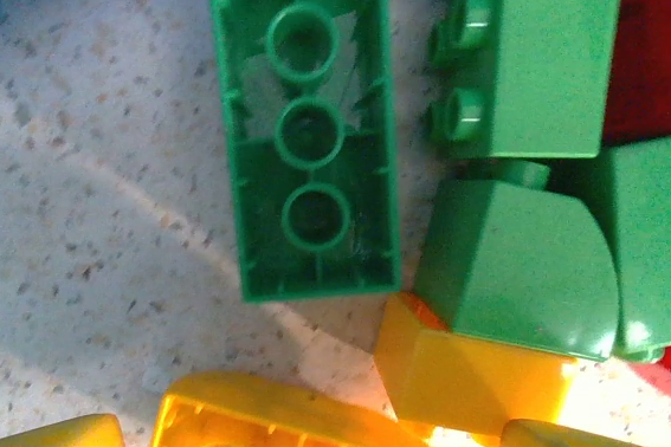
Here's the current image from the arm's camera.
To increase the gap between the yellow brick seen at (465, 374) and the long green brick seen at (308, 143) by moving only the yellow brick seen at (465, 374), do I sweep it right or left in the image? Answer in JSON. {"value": "right"}
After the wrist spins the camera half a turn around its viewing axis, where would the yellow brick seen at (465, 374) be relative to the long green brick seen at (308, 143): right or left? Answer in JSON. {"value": "left"}
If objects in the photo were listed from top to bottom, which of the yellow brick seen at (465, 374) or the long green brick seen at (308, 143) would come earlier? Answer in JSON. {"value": "the long green brick"}
